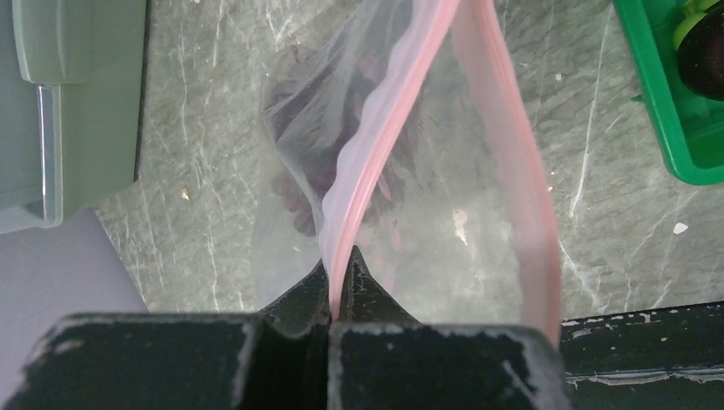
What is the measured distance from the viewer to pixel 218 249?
48.5cm

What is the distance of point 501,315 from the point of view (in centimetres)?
38.0

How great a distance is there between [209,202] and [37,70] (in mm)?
207

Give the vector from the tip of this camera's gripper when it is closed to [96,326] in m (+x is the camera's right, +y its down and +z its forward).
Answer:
(-0.018, -0.006, -0.116)

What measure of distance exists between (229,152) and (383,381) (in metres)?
0.435

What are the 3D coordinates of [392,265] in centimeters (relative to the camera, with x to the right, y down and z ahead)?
(3.4, 6.3, 40.5)

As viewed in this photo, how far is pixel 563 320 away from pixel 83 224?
2.119 ft

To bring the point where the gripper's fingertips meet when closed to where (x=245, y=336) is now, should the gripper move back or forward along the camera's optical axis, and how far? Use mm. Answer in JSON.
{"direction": "back", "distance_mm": 115}

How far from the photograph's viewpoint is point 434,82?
32.9 centimetres

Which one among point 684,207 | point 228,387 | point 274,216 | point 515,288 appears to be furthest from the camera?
point 274,216

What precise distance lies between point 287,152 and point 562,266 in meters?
0.297

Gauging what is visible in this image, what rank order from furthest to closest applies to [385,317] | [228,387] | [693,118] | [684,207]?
[684,207]
[693,118]
[385,317]
[228,387]

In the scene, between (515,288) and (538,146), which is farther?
(515,288)

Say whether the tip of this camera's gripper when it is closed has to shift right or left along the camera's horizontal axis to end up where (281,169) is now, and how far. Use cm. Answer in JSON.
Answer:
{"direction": "left", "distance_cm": 8.3}

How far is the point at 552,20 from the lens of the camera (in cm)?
28.7

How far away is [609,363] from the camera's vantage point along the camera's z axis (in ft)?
1.170

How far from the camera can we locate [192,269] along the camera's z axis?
0.514 meters

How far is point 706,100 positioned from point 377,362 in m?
0.359

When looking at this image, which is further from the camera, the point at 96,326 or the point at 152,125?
the point at 152,125

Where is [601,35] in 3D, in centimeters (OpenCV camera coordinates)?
(18.4, -13.2, 28.0)

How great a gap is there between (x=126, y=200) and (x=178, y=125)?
15.9 cm

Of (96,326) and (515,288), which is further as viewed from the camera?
(515,288)

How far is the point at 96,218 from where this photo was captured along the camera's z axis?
1.806ft

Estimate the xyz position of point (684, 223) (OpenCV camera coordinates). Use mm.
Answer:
(266, 13, 300)

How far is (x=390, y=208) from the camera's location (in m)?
0.386

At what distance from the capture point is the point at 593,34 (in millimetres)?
281

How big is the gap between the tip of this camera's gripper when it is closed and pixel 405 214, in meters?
0.238
